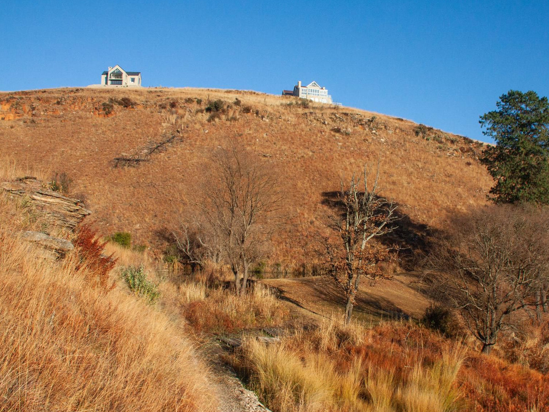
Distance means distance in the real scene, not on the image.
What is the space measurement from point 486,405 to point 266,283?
38.7 ft

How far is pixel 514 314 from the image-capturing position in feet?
43.3

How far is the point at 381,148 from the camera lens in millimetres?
43225

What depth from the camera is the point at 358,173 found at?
35.7 meters

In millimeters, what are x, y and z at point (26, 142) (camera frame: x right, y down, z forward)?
(-27982, -7143, 39500)

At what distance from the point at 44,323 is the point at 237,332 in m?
6.12

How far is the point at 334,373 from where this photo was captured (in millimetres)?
6088

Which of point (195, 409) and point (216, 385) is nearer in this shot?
point (195, 409)

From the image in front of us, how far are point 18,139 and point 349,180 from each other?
37.7 m

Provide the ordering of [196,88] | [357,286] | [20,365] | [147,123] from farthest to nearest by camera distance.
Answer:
[196,88]
[147,123]
[357,286]
[20,365]

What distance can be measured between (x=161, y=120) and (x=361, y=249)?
40.2 metres

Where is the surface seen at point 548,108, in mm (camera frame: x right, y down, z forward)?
(16613, -5916, 21114)

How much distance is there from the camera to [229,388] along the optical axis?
5.50m

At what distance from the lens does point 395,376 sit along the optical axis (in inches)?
247

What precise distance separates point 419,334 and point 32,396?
32.7ft

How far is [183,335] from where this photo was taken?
7110 mm

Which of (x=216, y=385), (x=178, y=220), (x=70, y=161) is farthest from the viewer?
(x=70, y=161)

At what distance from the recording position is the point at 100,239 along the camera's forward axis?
2255cm

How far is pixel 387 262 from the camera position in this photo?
23751 mm

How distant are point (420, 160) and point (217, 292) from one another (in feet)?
120

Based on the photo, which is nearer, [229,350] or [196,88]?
[229,350]

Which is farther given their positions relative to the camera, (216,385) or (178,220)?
(178,220)

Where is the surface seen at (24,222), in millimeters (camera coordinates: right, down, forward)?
(-4970, 333, 6938)
